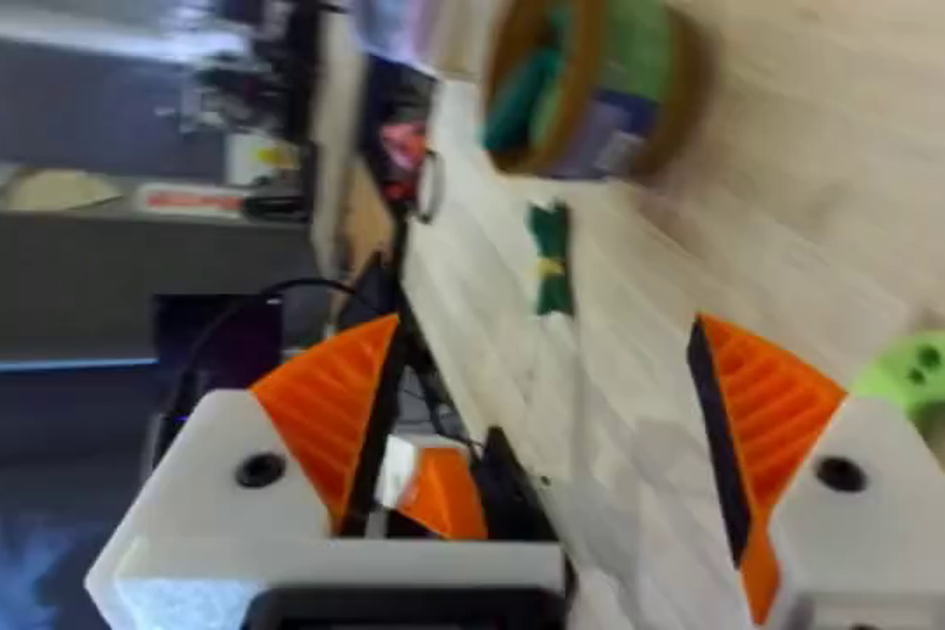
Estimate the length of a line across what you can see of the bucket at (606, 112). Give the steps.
Real size ≈ 15.2 cm
Edge pixels: (483, 90), (697, 90)
Size in the image = 697 − 483 = 214 px
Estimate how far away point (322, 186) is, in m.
2.311
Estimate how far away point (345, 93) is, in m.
1.991
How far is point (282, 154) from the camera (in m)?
3.681
